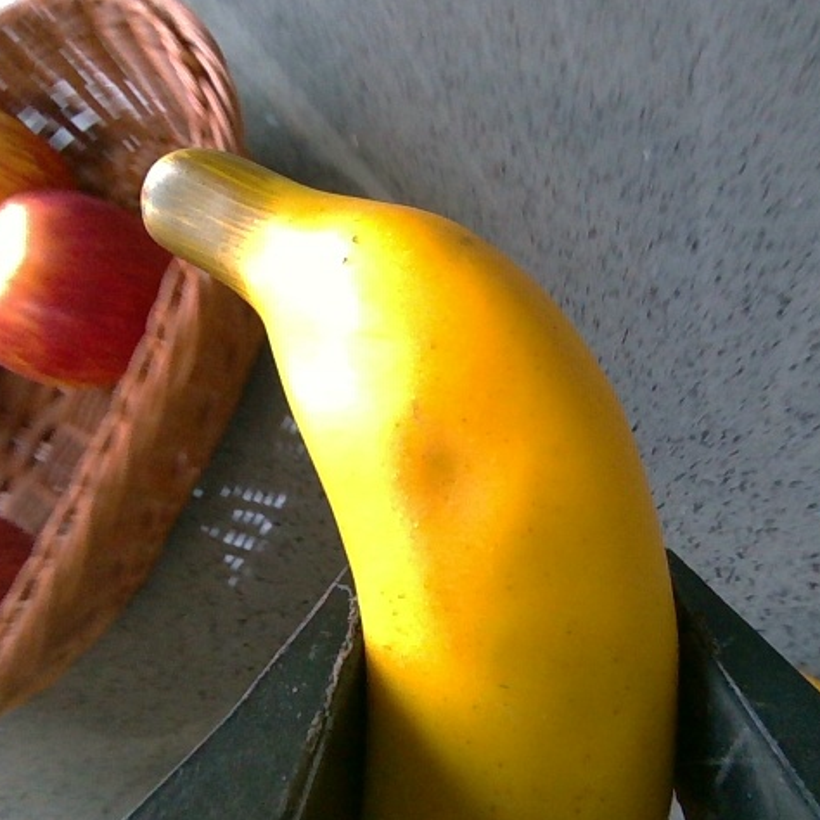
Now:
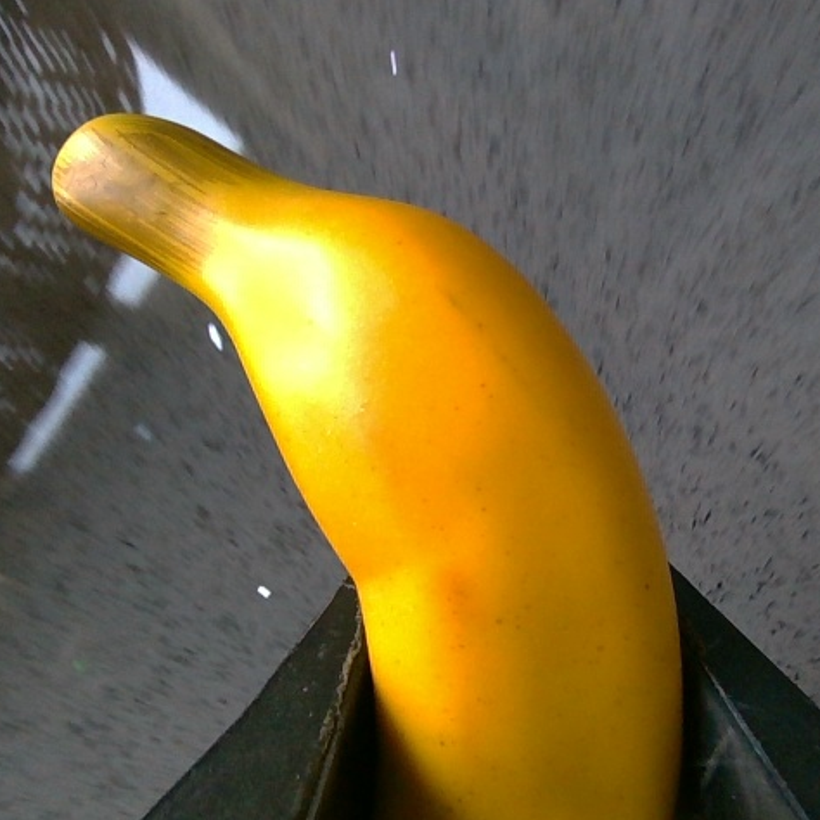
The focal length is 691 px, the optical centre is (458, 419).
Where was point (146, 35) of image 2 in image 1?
hidden
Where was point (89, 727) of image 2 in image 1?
out of view
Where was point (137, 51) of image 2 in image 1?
hidden
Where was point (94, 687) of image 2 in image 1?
out of view
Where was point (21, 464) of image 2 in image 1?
hidden
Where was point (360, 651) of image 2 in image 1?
on the gripper
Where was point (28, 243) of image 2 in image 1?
hidden
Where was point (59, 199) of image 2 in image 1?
moved
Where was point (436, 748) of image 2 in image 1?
moved
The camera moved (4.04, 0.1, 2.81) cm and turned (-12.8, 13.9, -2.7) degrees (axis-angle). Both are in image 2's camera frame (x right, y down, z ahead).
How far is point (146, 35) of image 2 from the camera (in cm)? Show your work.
In image 1: hidden, so can't triangulate
Estimated depth ≈ 20.3 cm
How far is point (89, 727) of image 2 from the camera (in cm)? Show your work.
In image 1: out of view, so can't triangulate
Estimated depth ≈ 20.6 cm
